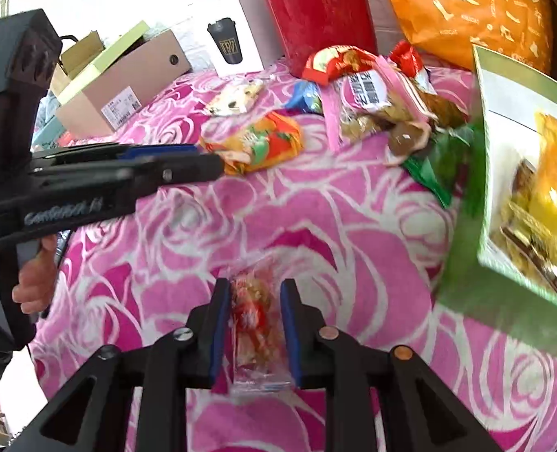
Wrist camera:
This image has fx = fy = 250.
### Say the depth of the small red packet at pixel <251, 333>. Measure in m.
0.11m

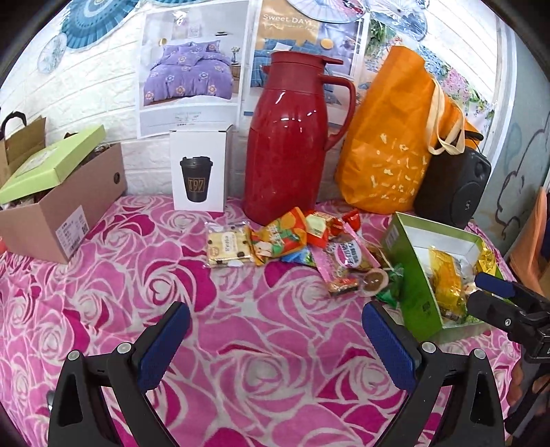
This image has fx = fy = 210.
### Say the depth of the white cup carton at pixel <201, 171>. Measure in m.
0.32m

